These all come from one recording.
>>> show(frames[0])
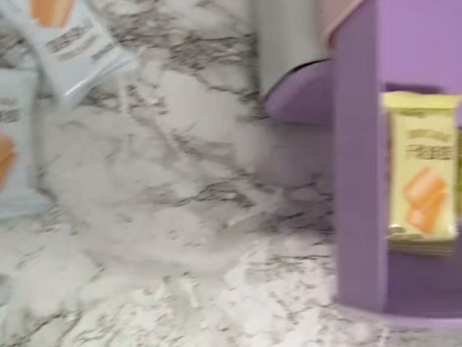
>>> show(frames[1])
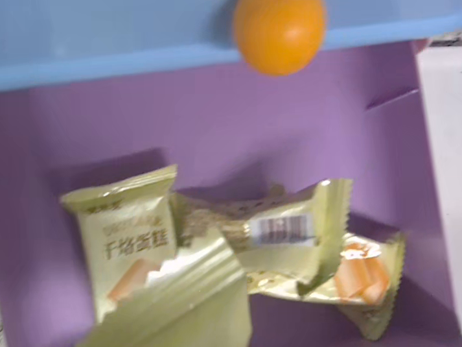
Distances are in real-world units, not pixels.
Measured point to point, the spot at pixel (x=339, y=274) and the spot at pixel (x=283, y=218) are 2 inches apart.
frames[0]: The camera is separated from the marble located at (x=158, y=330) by 10 inches.
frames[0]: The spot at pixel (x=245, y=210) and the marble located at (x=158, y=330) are 4 inches apart.
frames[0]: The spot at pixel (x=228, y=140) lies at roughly 12 inches from the camera.
